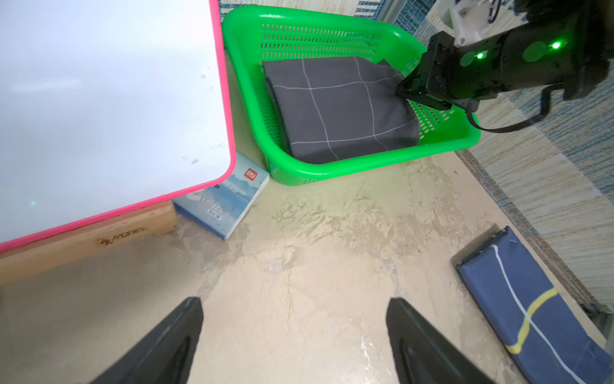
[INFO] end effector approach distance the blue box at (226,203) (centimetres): 15
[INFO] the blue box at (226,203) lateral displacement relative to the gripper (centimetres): 8 left
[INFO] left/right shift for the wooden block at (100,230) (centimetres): 16 left
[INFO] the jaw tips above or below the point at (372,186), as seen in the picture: below
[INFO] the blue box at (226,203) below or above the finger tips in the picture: above
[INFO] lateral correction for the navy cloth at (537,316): right
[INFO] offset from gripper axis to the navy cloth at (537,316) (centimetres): 36 right, then 22 down
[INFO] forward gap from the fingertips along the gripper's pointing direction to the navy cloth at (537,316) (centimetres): 14
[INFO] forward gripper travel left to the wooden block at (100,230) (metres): 0.07
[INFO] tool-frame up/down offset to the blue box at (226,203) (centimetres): 4 down
